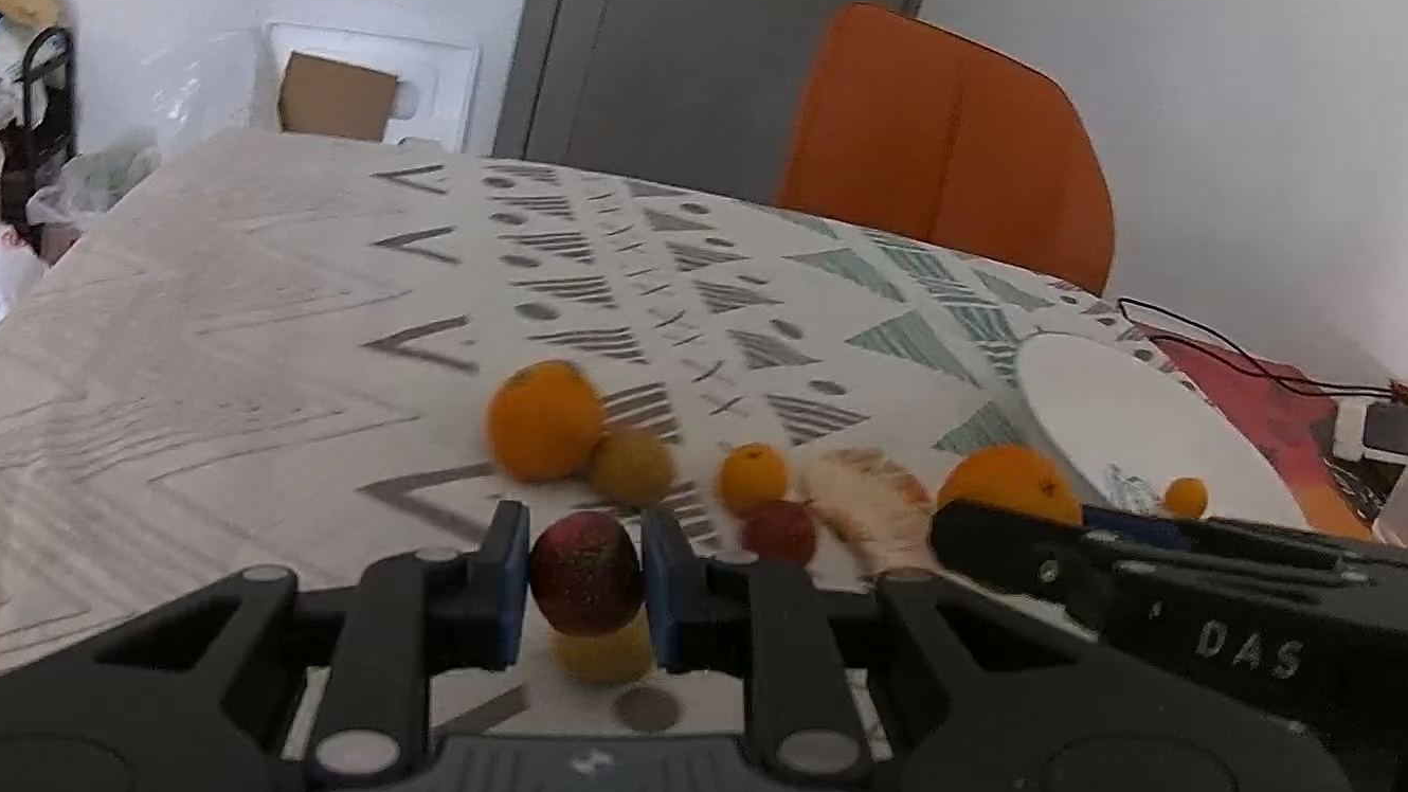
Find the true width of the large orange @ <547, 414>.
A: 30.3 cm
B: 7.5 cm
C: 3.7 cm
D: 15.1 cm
C: 3.7 cm
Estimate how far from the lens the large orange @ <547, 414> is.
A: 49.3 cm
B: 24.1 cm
B: 24.1 cm
